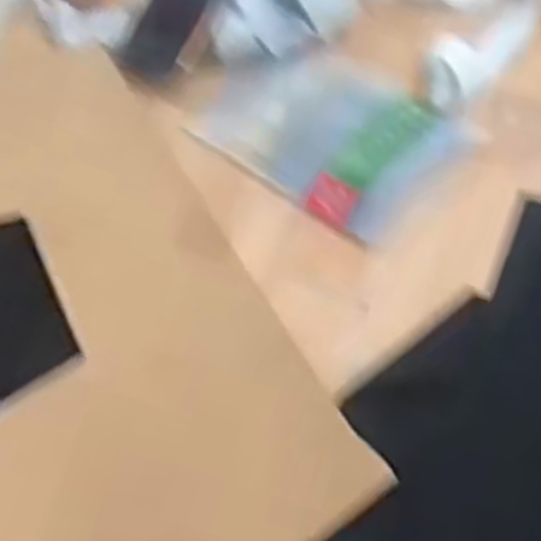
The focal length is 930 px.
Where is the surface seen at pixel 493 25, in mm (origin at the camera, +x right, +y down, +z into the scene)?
(163, -179, 664)

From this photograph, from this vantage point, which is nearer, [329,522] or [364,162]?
[329,522]

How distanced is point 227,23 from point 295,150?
116 millimetres

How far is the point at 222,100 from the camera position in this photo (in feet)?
2.153

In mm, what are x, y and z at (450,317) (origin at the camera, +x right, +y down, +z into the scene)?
(107, 28, 553)

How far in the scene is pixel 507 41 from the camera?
64.4cm

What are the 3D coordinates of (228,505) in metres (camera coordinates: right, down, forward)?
(-0.021, 0.124, 0.507)

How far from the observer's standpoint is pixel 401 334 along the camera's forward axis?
0.551 m

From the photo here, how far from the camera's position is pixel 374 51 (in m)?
0.692

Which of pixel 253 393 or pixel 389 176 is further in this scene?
pixel 389 176

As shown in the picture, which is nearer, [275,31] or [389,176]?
[389,176]

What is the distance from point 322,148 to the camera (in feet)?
2.059

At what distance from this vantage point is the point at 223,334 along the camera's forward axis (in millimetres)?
563

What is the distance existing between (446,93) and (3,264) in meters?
0.306

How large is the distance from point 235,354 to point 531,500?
0.186 m

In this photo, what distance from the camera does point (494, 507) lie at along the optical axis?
1.580ft

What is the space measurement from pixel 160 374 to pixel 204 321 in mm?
42

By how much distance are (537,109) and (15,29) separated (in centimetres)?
40.6

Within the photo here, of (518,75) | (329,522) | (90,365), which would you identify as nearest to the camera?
(329,522)

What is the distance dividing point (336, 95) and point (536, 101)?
140 millimetres

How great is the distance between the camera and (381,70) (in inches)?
27.03

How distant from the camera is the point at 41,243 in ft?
1.970

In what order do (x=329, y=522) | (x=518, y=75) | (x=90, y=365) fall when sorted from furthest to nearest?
(x=518, y=75), (x=90, y=365), (x=329, y=522)
